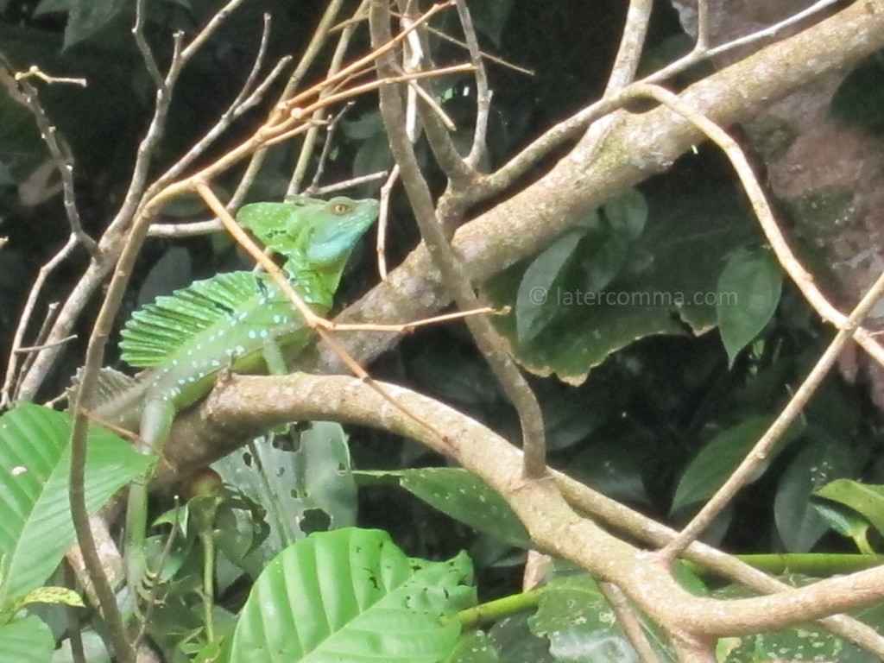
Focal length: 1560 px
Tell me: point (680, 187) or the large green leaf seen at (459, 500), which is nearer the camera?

the large green leaf seen at (459, 500)

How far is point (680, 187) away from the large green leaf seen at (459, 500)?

1.4 feet

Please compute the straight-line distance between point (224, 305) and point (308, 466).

0.7 feet

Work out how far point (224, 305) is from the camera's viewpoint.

4.8 feet

